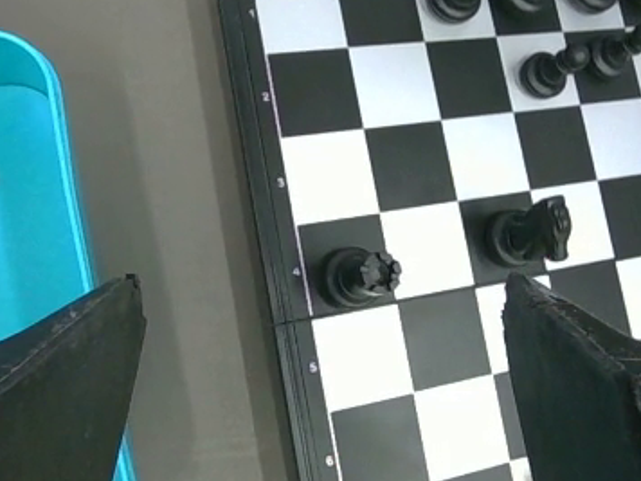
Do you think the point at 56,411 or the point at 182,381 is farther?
the point at 182,381

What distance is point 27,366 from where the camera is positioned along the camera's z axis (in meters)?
0.097

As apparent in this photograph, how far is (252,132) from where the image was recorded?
27.7 centimetres

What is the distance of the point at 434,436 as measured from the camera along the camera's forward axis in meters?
0.282

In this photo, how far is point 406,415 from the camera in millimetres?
280

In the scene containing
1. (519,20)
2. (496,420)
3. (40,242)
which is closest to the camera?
(40,242)

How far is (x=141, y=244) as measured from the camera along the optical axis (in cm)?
28.0

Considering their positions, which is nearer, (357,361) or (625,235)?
(357,361)

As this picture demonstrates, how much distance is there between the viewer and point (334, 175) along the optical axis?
0.283 meters

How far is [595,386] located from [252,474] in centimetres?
20.8

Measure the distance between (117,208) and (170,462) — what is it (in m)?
0.101

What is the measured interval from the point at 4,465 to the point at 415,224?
0.220 meters

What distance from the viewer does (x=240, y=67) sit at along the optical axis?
0.278 metres

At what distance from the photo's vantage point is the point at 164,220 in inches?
11.16

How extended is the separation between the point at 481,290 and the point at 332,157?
0.274ft

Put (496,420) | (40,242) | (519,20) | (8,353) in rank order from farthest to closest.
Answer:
(519,20)
(496,420)
(40,242)
(8,353)

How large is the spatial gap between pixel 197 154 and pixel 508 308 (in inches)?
7.01

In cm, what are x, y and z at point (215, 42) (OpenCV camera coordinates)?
(-4.5, -8.5, 29.8)

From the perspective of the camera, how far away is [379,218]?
0.940 feet

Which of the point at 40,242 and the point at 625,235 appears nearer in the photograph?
the point at 40,242

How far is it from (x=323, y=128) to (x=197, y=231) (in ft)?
0.217

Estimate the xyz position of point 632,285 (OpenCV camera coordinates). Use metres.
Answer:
(0.140, 0.020, 0.316)

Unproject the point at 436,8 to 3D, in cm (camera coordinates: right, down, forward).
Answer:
(5.0, -10.1, 30.0)
